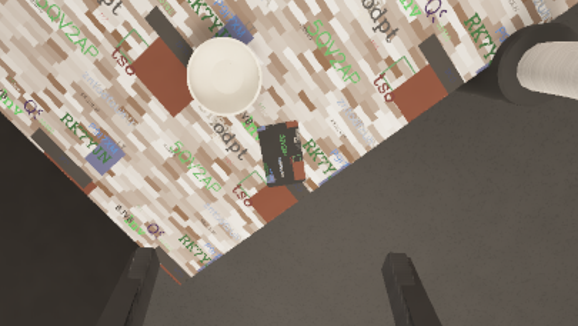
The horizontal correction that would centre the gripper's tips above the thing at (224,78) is 0.08m.
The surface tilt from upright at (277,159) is 90°.
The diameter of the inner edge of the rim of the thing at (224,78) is 0.08m.
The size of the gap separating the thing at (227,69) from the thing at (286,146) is 0.03m.
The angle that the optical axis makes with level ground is 73°.
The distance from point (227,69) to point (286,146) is 0.12m.
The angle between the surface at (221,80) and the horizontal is 0°.
